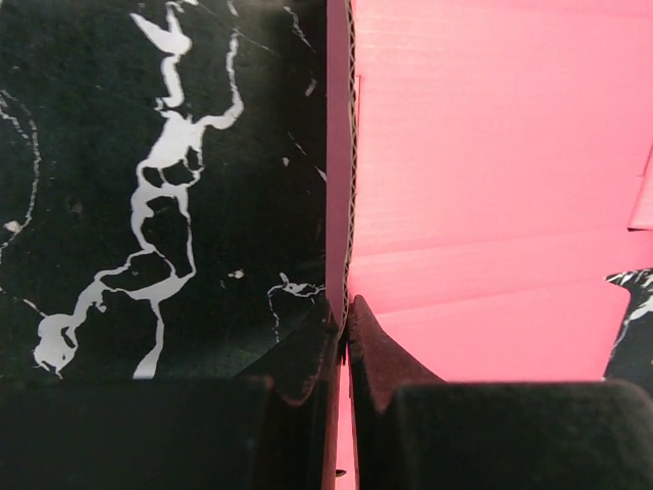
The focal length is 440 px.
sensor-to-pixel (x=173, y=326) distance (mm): 145
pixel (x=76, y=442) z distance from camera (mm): 31
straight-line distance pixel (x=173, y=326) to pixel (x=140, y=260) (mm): 25
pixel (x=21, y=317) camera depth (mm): 132
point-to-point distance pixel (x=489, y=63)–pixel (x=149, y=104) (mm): 100
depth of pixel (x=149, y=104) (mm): 117
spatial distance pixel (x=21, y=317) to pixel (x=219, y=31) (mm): 99
